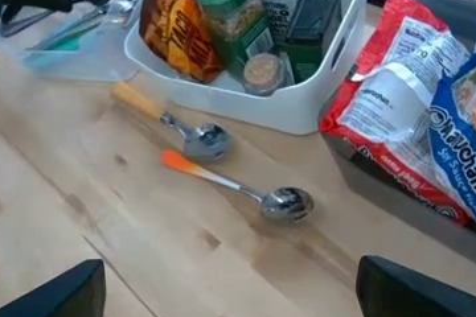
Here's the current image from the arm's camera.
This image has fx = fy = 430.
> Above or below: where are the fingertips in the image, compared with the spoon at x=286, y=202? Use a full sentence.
In the image, the fingertips are below the spoon at x=286, y=202.
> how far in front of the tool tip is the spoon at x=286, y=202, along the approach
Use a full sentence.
Counting only the direction the gripper points, the spoon at x=286, y=202 is ahead of the jaw tips by 9 in.
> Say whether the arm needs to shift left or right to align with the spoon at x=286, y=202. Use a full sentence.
For alignment with the spoon at x=286, y=202, the direction of travel is right.
